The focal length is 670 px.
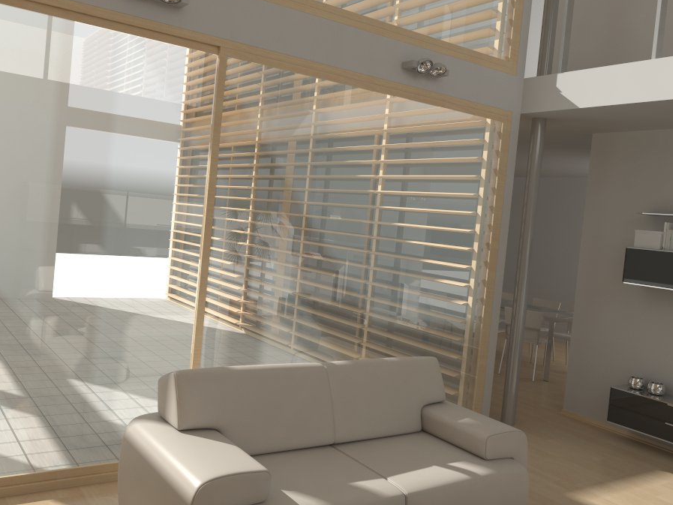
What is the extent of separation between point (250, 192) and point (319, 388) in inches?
53.6

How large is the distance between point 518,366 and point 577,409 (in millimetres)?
970

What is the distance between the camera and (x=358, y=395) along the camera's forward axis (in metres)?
3.80

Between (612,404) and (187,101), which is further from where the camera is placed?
(612,404)

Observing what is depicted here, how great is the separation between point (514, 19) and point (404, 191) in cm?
183

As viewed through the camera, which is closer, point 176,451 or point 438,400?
point 176,451

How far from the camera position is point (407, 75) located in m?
4.91

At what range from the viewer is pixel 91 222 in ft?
12.3

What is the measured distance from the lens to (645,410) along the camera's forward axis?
17.9 ft

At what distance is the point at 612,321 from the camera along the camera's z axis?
6.07m

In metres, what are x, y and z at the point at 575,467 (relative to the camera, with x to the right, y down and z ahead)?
(1.76, 1.59, 4.95)

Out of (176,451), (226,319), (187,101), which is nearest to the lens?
(176,451)

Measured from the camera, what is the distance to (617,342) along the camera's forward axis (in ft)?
19.7

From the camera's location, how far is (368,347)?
4948mm

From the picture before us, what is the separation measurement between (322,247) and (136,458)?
1.96 meters

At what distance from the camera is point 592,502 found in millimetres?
4326

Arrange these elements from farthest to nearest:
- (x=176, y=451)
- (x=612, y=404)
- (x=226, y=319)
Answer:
(x=612, y=404) → (x=226, y=319) → (x=176, y=451)

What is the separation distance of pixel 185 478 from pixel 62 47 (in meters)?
2.35

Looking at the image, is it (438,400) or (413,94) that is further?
(413,94)

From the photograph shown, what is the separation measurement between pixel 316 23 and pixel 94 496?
10.5 ft

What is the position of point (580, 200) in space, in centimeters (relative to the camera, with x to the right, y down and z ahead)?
(395, -84, 1077)

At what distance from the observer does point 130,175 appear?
3849 millimetres

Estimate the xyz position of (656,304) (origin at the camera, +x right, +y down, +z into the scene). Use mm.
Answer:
(2748, 445, 5740)
